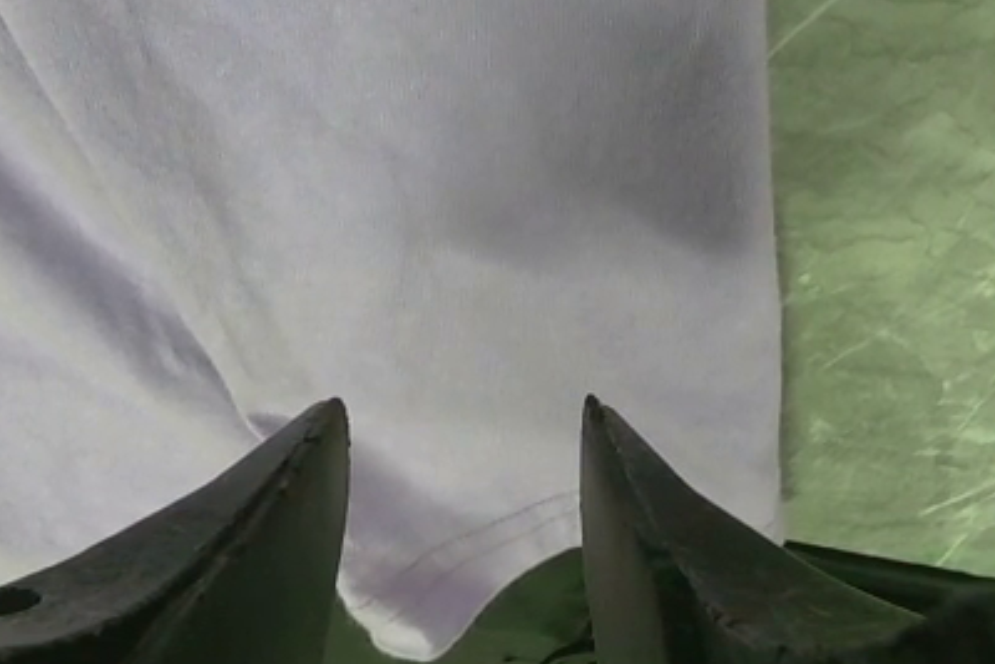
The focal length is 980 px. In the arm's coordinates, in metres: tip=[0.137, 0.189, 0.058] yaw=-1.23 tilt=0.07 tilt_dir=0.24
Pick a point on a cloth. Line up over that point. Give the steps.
Cloth: at (172, 78)
Spot straight below the gripper: (466, 213)
Gap right in the image ≈ -0.046 m
Gap up in the image ≈ 0.032 m
Image right, in the arm's axes = (cos(yaw), sin(yaw)) = (cos(-1.23), sin(-1.23)) = (0.334, -0.942)
Image up, in the arm's axes = (-sin(yaw), cos(yaw)) = (0.942, 0.334)
Move = gap right × image right + gap up × image up = -0.046 × (0.334, -0.942) + 0.032 × (0.942, 0.334) = (0.015, 0.054) m
Goal = tip + move = (0.137, 0.189) + (0.015, 0.054) = (0.152, 0.243) m
Distance to move = √(0.015² + 0.054²) = 0.056 m
Lined up to begin with (within 0.02 m)? 0.056 ≥ 0.02, so no
